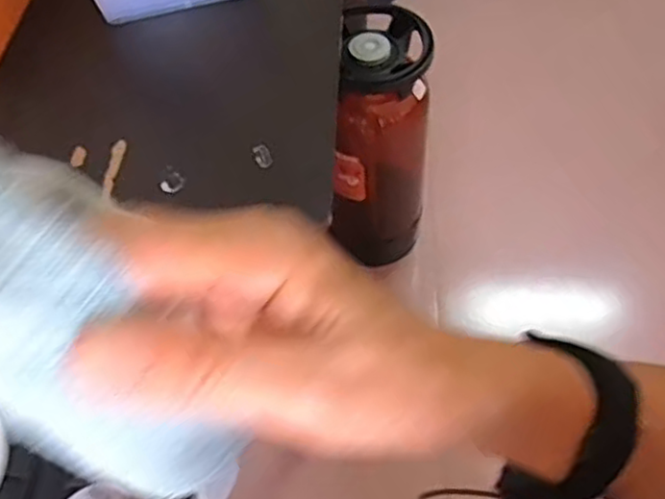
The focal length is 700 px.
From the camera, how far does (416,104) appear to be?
1.282 meters

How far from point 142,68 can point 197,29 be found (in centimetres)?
10.8

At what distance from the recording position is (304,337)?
0.186m

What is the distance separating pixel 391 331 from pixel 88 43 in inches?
37.89

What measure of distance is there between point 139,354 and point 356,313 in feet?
0.192

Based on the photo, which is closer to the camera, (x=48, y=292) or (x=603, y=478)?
(x=48, y=292)

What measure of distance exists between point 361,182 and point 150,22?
0.507 metres

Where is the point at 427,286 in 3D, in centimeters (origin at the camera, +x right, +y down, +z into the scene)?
(25.8, 9.6, 190.9)

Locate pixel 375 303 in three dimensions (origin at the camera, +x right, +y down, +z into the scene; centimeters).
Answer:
(1.2, 1.5, 19.7)

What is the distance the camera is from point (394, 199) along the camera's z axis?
4.963 feet

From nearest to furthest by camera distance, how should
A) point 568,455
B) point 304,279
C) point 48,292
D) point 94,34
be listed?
point 48,292, point 304,279, point 568,455, point 94,34

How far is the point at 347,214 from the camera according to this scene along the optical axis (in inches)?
60.81

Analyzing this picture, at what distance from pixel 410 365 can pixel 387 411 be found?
0.046 ft

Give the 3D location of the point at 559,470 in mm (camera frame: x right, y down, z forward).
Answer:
(83, 80, 263)

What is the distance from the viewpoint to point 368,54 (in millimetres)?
1212

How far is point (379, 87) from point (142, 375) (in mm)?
1086

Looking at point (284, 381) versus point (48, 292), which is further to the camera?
point (284, 381)

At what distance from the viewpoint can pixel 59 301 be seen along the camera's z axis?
0.153 m

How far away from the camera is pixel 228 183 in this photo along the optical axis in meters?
0.855

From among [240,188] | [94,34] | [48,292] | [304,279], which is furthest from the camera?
[94,34]

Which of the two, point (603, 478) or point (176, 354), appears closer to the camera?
point (176, 354)

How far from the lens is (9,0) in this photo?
3.289ft

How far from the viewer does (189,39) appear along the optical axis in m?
1.081
